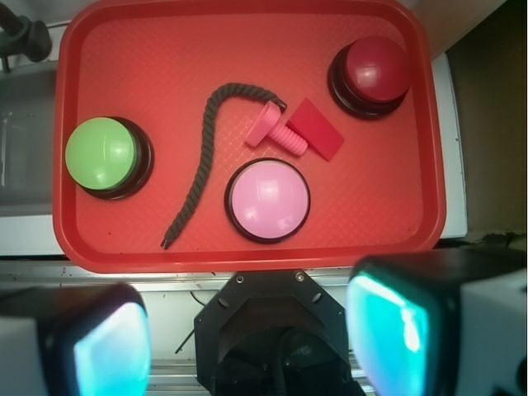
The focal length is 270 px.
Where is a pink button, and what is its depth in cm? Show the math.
Pixel: (269, 200)
Opposite edges: (244, 165), (291, 235)
Size in pixels = √((291 − 244)² + (235 − 165)²) = 84 px
Physical size ≈ 8.0 cm
Depth = focal length × physical size / size in pixels = 270 × 8.0 / 84 = 25.7 cm
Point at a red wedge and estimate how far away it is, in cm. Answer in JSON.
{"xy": [318, 128], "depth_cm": 27.8}
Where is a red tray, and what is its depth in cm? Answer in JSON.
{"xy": [164, 49], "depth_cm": 29.5}
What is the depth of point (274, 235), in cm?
25.5
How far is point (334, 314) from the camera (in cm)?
25.5
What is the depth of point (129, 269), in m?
0.269
